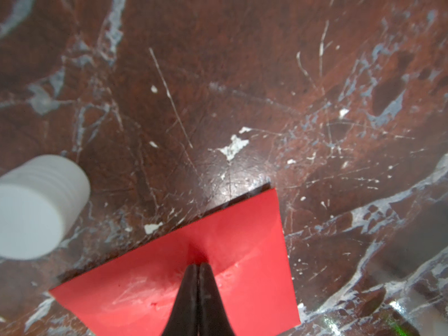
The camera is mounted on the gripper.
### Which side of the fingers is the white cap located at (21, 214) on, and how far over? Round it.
left 5 cm

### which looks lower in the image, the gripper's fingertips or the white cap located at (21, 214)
the gripper's fingertips

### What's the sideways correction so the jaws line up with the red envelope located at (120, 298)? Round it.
left 4 cm

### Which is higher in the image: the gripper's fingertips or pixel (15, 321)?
the gripper's fingertips

